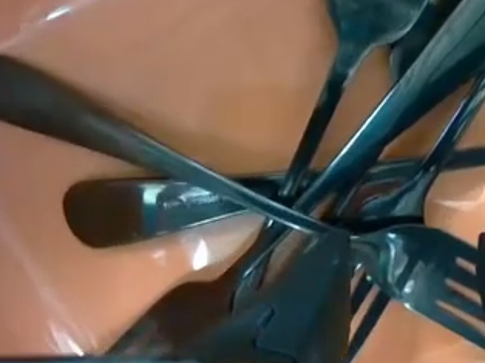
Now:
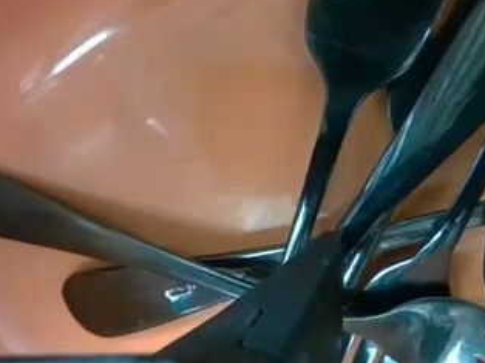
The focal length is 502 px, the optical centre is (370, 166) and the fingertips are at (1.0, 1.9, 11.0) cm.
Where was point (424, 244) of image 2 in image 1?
[405, 183]
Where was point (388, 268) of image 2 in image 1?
[374, 200]
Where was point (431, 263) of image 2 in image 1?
[410, 199]
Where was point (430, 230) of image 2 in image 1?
[410, 172]
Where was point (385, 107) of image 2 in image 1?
[387, 62]
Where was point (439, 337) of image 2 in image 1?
[412, 261]
